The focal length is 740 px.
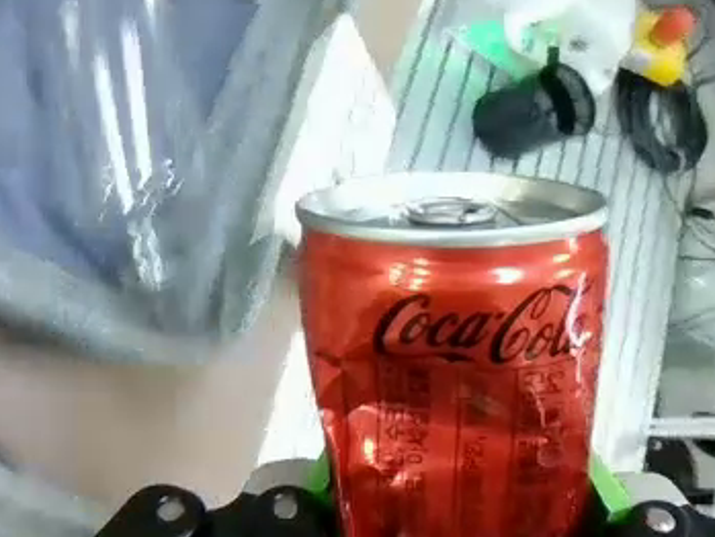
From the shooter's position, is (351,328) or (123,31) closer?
(351,328)

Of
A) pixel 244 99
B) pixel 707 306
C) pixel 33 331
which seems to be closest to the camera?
pixel 33 331

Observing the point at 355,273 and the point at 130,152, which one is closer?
the point at 355,273

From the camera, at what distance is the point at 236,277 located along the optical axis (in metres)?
0.39

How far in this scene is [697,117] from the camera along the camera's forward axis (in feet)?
3.00

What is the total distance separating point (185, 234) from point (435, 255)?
1.133 feet

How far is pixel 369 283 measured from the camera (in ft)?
0.34

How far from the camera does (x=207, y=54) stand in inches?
17.64

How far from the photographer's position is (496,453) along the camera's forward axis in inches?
4.21

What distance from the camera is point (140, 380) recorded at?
41.2 centimetres

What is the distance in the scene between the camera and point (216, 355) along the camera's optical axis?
13.66 inches

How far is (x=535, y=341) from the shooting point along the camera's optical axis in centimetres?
10.2

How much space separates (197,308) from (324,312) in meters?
0.32

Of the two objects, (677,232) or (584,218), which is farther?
(677,232)

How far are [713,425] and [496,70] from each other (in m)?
0.46

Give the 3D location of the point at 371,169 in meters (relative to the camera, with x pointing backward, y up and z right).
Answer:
(-0.452, 0.061, 0.009)

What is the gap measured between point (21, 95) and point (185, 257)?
13.4 centimetres

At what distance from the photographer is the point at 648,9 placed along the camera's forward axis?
847mm

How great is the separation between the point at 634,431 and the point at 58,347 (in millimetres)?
640

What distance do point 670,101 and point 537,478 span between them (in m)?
0.90

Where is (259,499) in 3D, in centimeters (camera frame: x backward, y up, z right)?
(-11.5, -3.7, -1.6)

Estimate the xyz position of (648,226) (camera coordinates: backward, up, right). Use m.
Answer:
(-0.869, 0.051, 0.359)

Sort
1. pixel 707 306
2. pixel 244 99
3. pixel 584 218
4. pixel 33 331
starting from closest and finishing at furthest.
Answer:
pixel 584 218
pixel 33 331
pixel 244 99
pixel 707 306
